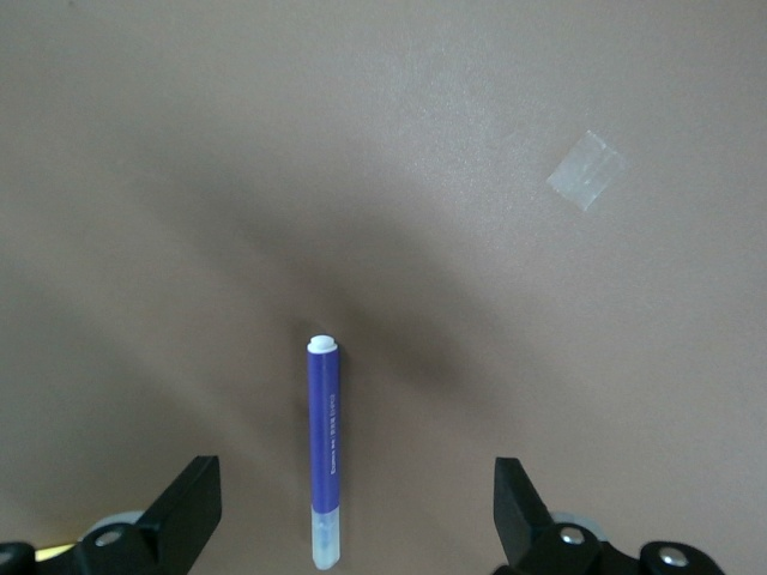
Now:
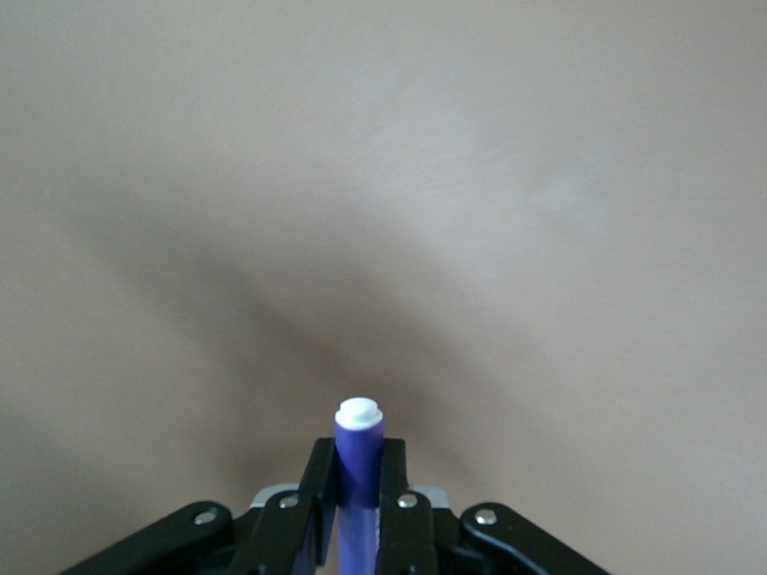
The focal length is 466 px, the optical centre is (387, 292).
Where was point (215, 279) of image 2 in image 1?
[261, 244]
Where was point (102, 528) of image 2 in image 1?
[164, 450]
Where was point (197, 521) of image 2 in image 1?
on the gripper
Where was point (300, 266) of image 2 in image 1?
[335, 234]
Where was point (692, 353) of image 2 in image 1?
[683, 325]
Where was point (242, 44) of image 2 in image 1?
[289, 33]
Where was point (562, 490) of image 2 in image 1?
[557, 439]
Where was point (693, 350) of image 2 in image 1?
[684, 322]
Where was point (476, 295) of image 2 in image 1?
[490, 265]
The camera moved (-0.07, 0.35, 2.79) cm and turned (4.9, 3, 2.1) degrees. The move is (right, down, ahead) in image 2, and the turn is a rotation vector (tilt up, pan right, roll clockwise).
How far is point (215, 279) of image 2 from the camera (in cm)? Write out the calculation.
Match in image 1: (261, 244)
Lens distortion: small
Corrected for the turn = (261, 244) rotated by (-4.9, -3, -2.1) degrees = (234, 289)
Shift in x = 234 - 215 = 19 px
Pixels from centre = 234 - 387 = -153 px
Depth = (focal length · move right - pixels from centre · move ahead) / shift = (466 · (-0.07) - (-153) · 2.79) / 19 = (-32.62 - (-426.87)) / 19 = 394.25 / 19 = 20.8 cm
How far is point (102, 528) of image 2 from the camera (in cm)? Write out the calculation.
Match in image 1: (164, 450)
Lens distortion: small
Corrected for the turn = (164, 450) rotated by (-4.9, -3, -2.1) degrees = (132, 510)
Shift in x = 132 - 102 = 30 px
Pixels from centre = 132 - 387 = -255 px
Depth = (focal length · move right - pixels from centre · move ahead) / shift = (466 · (-0.07) - (-255) · 2.79) / 30 = (-32.62 - (-711.45)) / 30 = 678.83 / 30 = 22.6 cm
